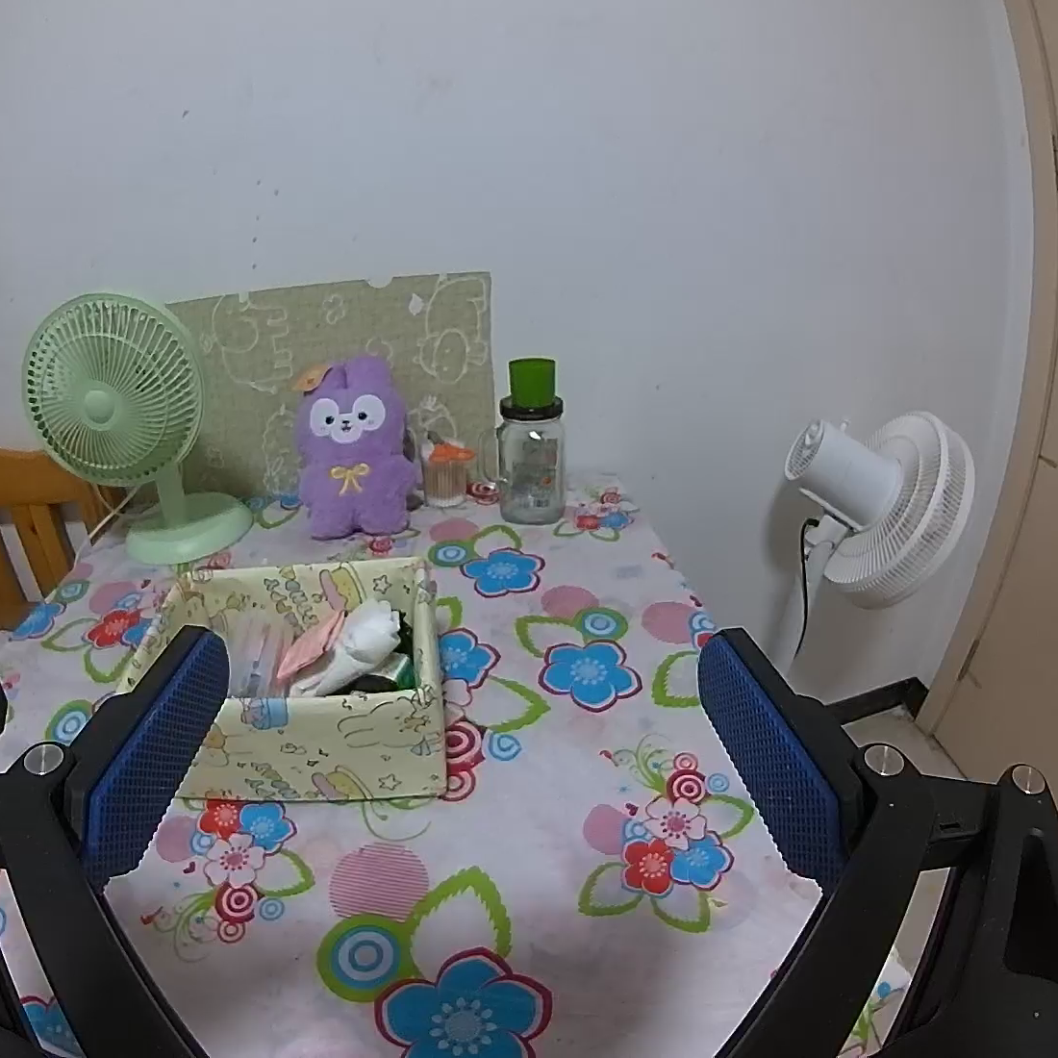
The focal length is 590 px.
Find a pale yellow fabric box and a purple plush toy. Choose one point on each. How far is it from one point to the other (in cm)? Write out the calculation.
Pale yellow fabric box: at (323, 746), depth ~ 30.5 cm
Purple plush toy: at (354, 458), depth ~ 67.0 cm
Difference in the image plane ~ 17.5 cm
Depth difference = 67.0 - 30.5 = 36.5 cm
Straight-line distance = sqrt(difference in the image plane**2 + depth difference**2) = sqrt(17.5**2 + 36.5**2) = 40.5 cm
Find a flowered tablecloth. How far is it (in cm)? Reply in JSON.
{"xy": [564, 818], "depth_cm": 31.5}
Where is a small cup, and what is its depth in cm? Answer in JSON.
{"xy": [445, 472], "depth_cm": 72.2}
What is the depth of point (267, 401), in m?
0.77
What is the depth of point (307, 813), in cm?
32.6
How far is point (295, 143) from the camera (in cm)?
64.5
